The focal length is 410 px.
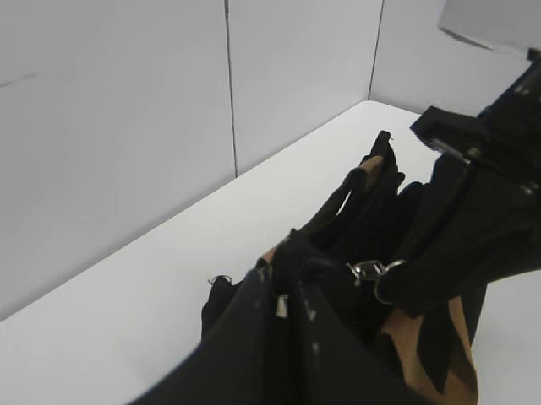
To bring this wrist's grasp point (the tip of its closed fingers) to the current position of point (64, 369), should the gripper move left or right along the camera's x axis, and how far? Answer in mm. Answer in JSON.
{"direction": "left", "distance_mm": 189}

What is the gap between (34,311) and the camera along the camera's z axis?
423mm

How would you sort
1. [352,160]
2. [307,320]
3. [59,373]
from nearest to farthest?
[307,320], [59,373], [352,160]

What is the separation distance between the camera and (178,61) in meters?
0.475

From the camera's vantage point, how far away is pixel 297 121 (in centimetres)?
71.5

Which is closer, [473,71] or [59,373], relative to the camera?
[59,373]

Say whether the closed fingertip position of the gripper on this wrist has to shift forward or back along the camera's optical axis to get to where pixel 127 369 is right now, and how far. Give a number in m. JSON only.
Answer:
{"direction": "forward", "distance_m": 0.262}

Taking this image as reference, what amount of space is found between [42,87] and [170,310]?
0.245 metres

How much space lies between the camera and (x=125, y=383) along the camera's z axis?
371 mm

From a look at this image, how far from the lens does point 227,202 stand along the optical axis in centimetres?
57.6

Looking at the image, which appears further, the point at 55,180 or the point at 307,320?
the point at 55,180

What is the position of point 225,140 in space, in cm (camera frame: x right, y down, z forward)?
(-6.8, -7.2, 59.2)

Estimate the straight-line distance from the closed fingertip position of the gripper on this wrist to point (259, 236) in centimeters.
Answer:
40.2

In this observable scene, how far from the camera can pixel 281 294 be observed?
10.1 centimetres

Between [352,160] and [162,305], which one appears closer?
[162,305]

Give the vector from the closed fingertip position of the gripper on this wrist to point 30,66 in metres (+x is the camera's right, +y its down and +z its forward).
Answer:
(-0.208, -0.138, 0.234)

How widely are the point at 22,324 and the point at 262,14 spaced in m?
0.455

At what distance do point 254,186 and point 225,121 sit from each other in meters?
0.103

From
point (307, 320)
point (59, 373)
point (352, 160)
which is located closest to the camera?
point (307, 320)

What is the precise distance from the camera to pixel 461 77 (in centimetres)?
78.3

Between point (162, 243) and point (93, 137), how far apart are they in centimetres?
15.1

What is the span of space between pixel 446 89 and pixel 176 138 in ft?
1.834

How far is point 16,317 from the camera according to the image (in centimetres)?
41.6

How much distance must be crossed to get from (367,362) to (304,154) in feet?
1.987

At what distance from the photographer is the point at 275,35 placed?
1.926 feet

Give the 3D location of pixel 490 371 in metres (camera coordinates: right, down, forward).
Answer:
(0.196, 0.163, 0.377)

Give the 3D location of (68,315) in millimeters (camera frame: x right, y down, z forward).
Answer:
(-206, 126, 422)
